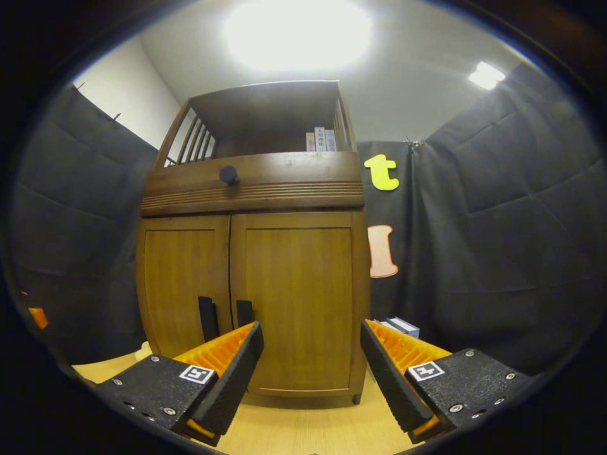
From the shoe cabinet at column 296, row 183 to point column 310, row 170 it is 47 millimeters.
The camera is separated from the shoe cabinet at column 296, row 183 by 421 millimeters.
The distance from the camera to point column 310, row 170 is 430 millimeters.
